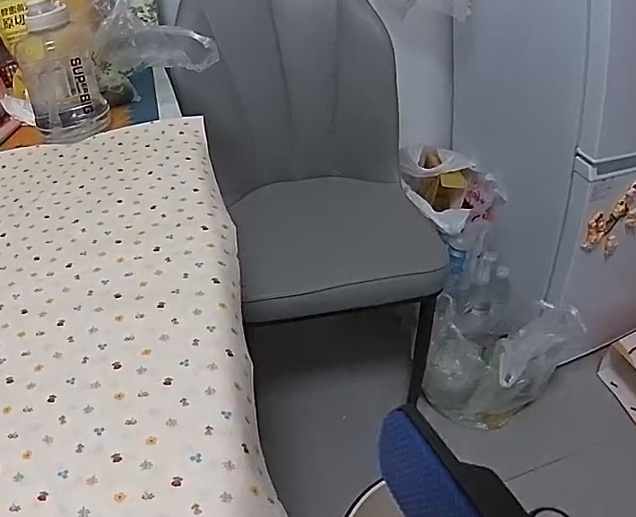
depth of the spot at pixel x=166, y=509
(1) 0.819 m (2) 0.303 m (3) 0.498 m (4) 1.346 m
2
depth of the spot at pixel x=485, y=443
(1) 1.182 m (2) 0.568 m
1
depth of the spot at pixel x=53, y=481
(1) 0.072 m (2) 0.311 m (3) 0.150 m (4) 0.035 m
2
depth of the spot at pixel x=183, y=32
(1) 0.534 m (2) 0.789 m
2
